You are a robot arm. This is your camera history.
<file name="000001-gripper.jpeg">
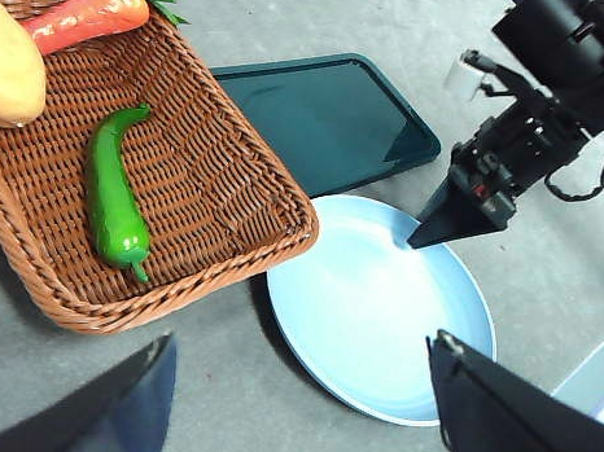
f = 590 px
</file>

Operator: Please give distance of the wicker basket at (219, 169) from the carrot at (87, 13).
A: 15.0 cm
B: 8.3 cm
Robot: A: 15.0 cm
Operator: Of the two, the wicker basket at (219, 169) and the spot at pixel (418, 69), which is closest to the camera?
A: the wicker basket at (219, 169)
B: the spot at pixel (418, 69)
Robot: A: the wicker basket at (219, 169)
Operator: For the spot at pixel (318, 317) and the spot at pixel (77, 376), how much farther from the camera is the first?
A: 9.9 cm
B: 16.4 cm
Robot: A: 9.9 cm
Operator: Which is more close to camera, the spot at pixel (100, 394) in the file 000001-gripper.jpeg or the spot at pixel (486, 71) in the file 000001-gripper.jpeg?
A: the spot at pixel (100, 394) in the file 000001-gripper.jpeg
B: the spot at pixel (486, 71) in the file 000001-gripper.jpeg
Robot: A: the spot at pixel (100, 394) in the file 000001-gripper.jpeg
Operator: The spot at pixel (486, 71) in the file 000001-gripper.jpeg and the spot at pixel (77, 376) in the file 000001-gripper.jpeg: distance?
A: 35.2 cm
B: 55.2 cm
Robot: A: 35.2 cm
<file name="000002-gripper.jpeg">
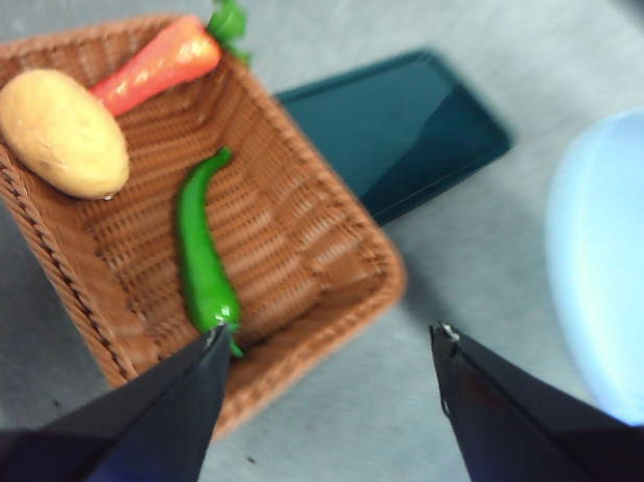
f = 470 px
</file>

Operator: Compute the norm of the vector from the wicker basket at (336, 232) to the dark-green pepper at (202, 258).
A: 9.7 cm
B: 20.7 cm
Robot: A: 9.7 cm
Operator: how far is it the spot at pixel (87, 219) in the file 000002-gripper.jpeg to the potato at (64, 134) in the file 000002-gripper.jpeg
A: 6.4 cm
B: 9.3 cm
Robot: A: 6.4 cm
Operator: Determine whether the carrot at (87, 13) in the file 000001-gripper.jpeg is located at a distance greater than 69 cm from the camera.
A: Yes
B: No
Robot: B: No
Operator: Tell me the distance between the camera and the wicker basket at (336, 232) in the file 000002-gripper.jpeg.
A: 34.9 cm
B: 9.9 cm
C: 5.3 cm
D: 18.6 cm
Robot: A: 34.9 cm
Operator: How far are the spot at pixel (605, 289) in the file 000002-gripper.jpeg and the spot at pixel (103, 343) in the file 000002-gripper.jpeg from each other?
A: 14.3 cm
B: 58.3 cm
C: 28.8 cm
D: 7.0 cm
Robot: C: 28.8 cm
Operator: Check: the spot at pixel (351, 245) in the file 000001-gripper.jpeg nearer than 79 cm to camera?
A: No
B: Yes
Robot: B: Yes
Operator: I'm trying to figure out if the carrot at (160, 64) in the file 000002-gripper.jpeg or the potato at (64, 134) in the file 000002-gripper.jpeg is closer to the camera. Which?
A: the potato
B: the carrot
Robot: A: the potato
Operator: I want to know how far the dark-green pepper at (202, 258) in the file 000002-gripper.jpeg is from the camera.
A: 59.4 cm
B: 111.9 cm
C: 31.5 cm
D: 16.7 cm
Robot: C: 31.5 cm
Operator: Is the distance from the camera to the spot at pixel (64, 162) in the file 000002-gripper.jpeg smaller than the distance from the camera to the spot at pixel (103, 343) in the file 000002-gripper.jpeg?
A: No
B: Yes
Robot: A: No
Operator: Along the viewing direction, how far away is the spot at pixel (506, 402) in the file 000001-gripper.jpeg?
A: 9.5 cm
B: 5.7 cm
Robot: A: 9.5 cm
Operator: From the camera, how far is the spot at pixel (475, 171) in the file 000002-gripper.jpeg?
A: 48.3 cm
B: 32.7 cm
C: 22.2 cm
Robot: A: 48.3 cm
